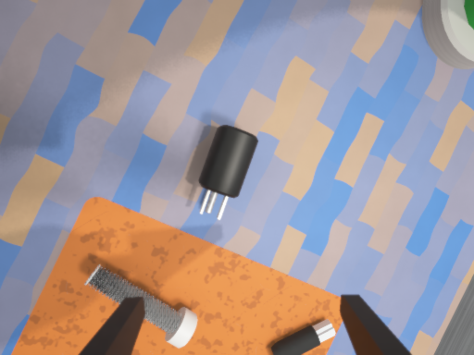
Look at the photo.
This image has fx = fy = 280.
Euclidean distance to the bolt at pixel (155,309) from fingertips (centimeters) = 11
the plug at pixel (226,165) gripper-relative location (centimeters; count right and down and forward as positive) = [-1, -4, +8]
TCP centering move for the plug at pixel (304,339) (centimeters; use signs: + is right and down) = [+5, +11]
